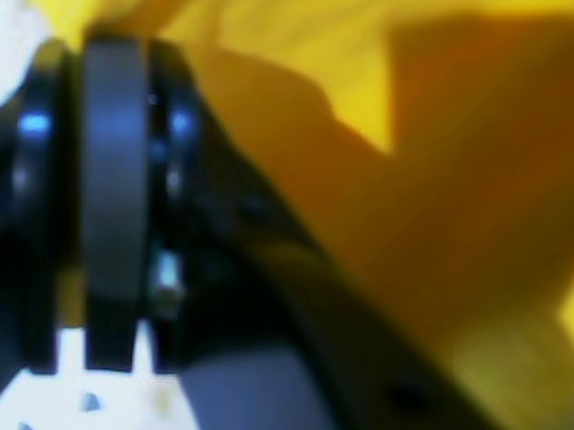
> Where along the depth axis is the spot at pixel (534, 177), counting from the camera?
approx. 16.7 cm
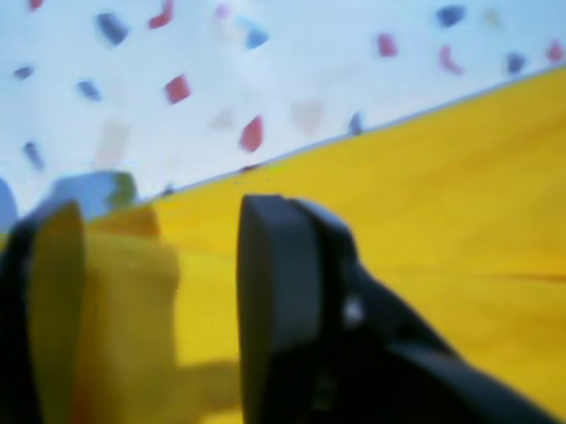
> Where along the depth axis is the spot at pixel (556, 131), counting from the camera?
approx. 22.6 cm
